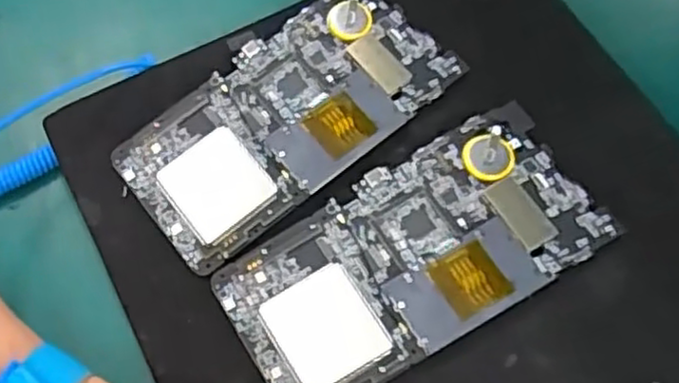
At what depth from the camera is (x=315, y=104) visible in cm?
33.0

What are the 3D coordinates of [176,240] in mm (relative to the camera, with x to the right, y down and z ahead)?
(-73, 22, 309)

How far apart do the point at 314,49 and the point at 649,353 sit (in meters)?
0.182

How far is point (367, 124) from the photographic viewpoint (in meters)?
0.329

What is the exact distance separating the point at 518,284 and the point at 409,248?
0.043 m

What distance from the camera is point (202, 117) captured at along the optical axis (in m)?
0.323

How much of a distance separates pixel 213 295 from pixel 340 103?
10.4 cm

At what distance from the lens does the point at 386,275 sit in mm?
312

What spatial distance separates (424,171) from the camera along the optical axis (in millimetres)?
324

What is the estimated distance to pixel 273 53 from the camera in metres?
0.333

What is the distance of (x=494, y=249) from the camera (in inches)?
12.40

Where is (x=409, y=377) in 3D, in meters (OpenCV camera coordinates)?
(0.025, 0.075, 0.305)

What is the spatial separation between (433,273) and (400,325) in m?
0.026

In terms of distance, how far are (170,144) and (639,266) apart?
20.0cm

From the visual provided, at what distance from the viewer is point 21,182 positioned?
319 mm

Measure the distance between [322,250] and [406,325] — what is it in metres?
0.045

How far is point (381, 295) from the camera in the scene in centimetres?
30.9

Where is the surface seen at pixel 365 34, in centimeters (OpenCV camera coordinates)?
(1.0, -7.4, 33.8)
